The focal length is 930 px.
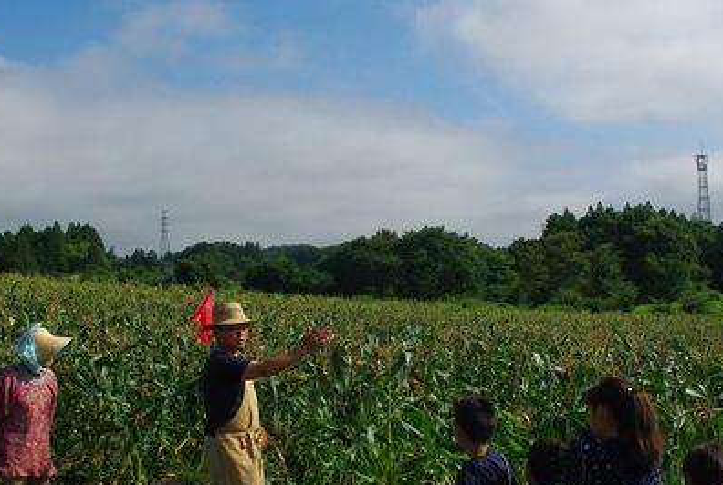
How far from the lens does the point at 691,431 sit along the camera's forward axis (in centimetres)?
638

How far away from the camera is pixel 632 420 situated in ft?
13.4

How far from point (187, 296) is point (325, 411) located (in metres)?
18.8

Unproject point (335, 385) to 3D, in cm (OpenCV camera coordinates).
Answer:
(-21, 117, 751)

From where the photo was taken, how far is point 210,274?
4453 centimetres

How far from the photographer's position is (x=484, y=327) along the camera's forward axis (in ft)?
46.6

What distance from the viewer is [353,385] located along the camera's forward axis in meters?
7.48

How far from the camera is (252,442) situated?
6.08 m

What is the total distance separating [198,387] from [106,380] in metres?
1.03

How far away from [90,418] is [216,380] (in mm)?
3626

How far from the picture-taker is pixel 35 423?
709 cm

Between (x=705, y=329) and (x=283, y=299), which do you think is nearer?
(x=705, y=329)

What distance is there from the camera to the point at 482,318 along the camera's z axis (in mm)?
22422

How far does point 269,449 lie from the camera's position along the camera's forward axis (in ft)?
25.4

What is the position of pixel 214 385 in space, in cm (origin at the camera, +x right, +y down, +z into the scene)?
(-93, 91, 590)

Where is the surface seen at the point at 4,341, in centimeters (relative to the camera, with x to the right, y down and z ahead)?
(-473, 132, 1237)

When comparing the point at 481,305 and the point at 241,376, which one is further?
the point at 481,305

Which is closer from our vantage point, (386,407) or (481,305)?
(386,407)

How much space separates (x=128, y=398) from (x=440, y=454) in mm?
3605

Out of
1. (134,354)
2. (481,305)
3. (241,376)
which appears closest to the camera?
(241,376)

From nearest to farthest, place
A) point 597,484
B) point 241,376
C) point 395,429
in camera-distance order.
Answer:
1. point 597,484
2. point 241,376
3. point 395,429

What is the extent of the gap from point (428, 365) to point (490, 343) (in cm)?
246

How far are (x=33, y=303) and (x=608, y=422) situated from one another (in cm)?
1382
